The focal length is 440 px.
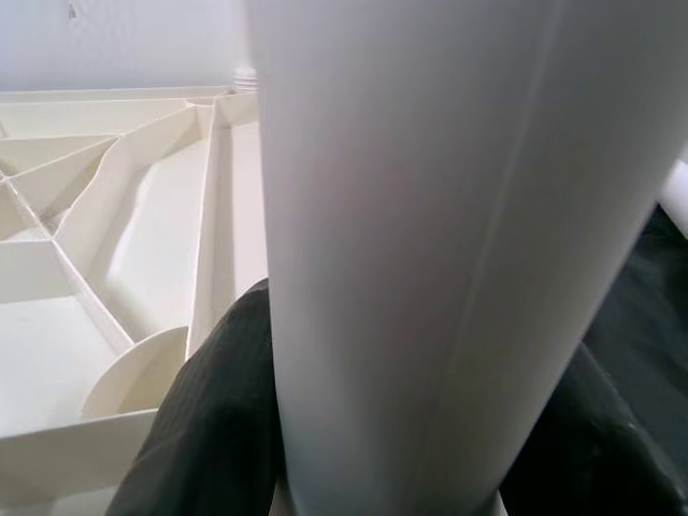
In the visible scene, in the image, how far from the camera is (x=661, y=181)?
0.154 ft

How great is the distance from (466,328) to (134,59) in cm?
55.8

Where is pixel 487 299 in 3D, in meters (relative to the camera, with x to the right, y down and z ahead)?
(0.017, 0.006, 0.050)

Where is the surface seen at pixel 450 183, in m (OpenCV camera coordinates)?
(0.012, -0.007, 0.045)

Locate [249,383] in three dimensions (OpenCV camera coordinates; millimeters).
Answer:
(-12, 18, 58)

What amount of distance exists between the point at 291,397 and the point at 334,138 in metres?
0.034

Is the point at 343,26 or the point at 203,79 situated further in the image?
the point at 203,79

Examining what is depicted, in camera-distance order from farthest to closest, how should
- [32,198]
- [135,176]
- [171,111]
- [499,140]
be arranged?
1. [171,111]
2. [135,176]
3. [32,198]
4. [499,140]

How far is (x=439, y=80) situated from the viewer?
4.1 cm

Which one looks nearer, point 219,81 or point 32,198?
point 32,198

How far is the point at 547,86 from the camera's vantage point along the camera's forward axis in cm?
3.9

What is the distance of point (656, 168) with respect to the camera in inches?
1.75

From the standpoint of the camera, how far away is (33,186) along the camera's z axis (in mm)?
275

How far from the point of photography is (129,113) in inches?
17.35

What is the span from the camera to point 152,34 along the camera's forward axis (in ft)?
1.601

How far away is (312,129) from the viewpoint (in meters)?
0.049

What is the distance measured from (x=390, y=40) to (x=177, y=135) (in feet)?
1.321

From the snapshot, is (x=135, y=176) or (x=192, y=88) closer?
(x=135, y=176)

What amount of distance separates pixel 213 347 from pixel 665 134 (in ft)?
0.201

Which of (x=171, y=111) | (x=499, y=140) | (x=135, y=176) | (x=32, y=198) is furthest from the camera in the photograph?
(x=171, y=111)

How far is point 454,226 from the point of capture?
0.047 metres
